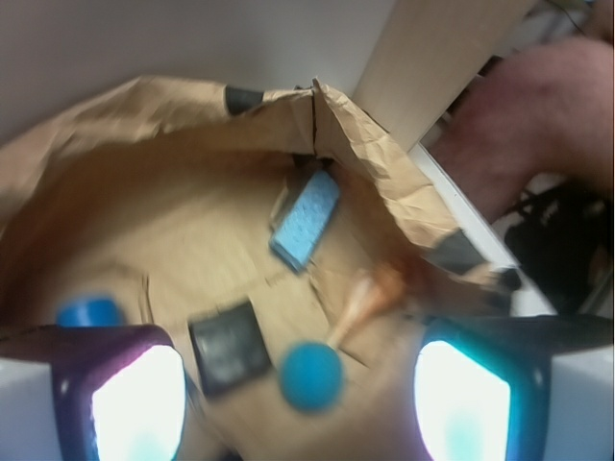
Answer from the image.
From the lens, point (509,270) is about 130 millimeters away.
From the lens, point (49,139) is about 135 millimeters away.
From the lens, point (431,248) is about 147 millimeters away.
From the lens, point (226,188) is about 238 millimeters away.
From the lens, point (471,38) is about 177 millimeters away.
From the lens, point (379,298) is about 212 millimeters away.
